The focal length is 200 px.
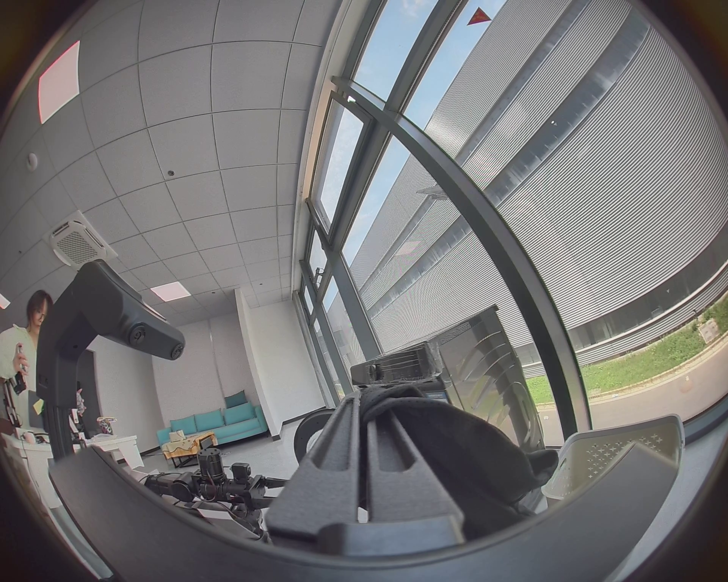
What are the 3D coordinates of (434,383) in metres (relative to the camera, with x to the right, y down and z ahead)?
(0.180, 0.238, 0.451)

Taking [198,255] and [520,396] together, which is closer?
[520,396]

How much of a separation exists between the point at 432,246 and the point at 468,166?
457 millimetres

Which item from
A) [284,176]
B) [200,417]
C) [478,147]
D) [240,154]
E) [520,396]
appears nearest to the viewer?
[520,396]

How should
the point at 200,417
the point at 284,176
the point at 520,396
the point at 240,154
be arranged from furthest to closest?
the point at 200,417 → the point at 284,176 → the point at 240,154 → the point at 520,396

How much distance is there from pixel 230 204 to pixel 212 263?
1.265 meters

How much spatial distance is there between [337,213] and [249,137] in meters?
1.193

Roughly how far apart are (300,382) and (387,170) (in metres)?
4.450

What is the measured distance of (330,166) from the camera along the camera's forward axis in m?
2.003

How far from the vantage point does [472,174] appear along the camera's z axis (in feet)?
2.307

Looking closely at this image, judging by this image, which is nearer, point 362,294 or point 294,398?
point 362,294

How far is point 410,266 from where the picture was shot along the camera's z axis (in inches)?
49.42

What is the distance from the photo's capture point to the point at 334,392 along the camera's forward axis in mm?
3874

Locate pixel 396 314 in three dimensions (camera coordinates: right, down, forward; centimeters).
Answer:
(25.7, 19.6, 151.2)

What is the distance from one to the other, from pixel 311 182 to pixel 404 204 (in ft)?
5.350

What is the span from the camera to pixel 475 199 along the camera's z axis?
0.669m

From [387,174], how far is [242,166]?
1.590 m

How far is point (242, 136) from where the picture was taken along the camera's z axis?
1402 millimetres

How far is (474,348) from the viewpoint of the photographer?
0.509 meters

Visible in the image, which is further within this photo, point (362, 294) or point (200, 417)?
point (200, 417)

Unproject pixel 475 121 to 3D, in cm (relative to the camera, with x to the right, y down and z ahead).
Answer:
(47.1, -70.6, 59.7)

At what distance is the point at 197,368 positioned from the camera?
349.8 cm

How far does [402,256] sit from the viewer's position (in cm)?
131.5
